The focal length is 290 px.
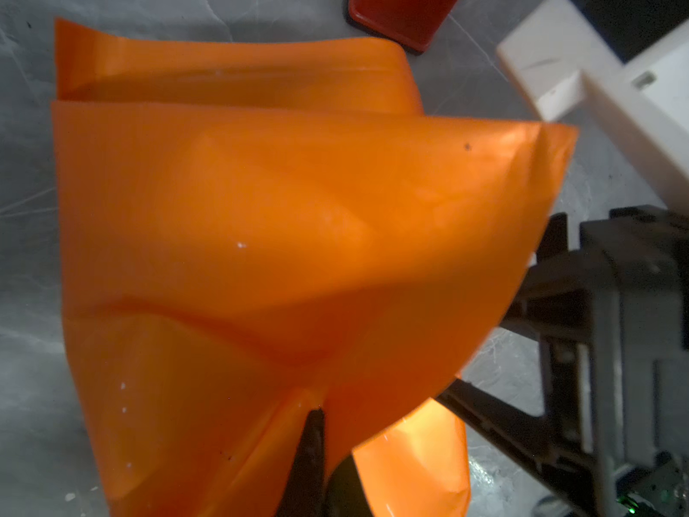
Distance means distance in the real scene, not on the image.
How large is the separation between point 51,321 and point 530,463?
0.217m

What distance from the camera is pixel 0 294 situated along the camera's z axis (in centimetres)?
13.3

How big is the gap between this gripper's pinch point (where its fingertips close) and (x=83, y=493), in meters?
0.162

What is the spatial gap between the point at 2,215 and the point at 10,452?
4.50 inches

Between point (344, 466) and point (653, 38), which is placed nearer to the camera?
point (344, 466)

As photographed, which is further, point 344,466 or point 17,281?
point 17,281

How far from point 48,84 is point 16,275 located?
0.305 feet

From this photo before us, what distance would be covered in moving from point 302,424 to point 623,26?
145 mm

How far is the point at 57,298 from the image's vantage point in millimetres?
141

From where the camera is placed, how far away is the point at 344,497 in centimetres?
6.1

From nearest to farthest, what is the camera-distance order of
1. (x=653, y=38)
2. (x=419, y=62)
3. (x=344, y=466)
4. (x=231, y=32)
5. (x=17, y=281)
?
(x=344, y=466) < (x=653, y=38) < (x=17, y=281) < (x=231, y=32) < (x=419, y=62)

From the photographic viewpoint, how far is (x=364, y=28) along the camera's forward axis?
0.194m

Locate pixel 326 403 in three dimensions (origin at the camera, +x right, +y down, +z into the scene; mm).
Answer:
(-6, 43, 90)

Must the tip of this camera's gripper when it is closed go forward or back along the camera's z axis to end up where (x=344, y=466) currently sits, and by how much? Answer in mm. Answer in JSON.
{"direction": "back", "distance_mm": 26}

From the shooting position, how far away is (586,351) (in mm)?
71

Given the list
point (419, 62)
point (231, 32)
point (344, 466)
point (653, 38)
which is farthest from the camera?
point (419, 62)

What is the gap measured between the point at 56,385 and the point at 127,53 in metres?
0.167

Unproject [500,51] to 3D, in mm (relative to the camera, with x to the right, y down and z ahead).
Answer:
(54, -67, 104)

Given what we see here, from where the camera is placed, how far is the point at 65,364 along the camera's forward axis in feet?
0.469

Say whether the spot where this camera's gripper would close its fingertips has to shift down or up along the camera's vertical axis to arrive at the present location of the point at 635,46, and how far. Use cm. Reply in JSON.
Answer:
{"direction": "up", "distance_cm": 10.9}

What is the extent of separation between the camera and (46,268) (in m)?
0.139

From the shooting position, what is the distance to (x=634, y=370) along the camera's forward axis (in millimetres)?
67

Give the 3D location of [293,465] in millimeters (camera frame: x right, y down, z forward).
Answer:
(-12, 47, 68)

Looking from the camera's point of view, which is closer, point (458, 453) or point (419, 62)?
point (458, 453)

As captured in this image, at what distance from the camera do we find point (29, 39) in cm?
13.5

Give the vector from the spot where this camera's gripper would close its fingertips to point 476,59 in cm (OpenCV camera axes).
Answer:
(10.9, -19.7, 13.9)

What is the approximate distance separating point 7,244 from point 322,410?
0.579 feet
